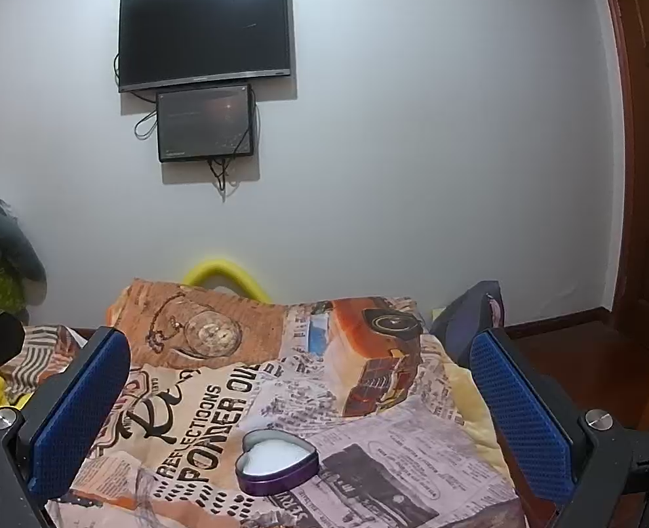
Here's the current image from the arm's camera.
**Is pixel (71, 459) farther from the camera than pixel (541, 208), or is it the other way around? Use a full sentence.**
Comparing pixel (541, 208) and pixel (71, 459), the more distant object is pixel (541, 208).

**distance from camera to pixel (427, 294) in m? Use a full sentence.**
Relative to the camera, pixel (427, 294) sits at a depth of 1.80 m.

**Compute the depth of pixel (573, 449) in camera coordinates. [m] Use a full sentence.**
The depth of pixel (573, 449) is 0.07 m.

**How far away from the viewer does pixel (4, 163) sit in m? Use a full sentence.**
The z-distance from the camera to pixel (4, 163) is 1.46 m.

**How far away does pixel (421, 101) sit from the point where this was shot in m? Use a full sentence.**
The depth of pixel (421, 101) is 1.58 m.

